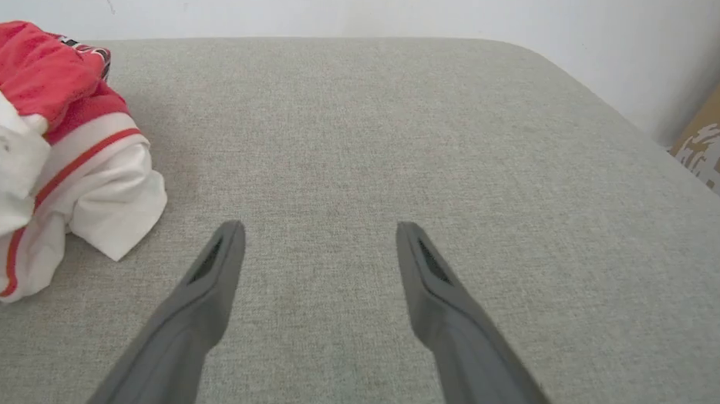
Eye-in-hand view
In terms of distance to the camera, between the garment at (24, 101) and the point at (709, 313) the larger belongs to the point at (709, 313).
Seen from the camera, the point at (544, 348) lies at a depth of 17.4cm.
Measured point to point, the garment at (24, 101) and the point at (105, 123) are 3.2cm apart.
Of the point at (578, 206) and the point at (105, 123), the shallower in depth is the point at (105, 123).
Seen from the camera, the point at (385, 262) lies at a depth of 19.4cm.
